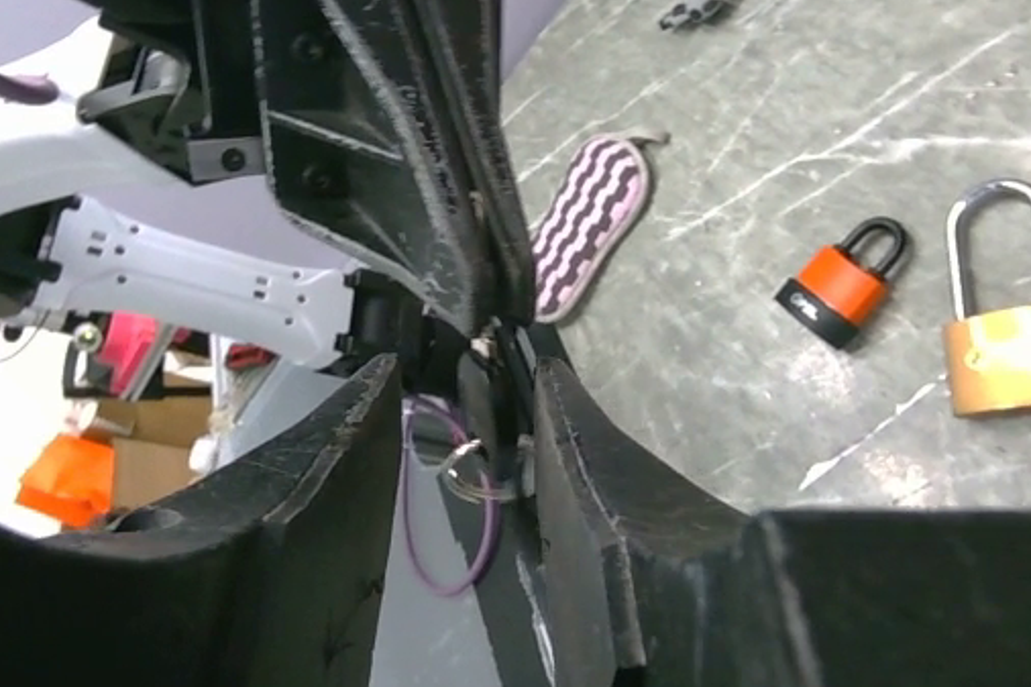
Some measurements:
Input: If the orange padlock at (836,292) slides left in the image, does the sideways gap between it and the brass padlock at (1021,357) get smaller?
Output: no
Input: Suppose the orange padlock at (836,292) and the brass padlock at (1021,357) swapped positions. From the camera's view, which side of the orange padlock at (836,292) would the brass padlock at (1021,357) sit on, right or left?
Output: left
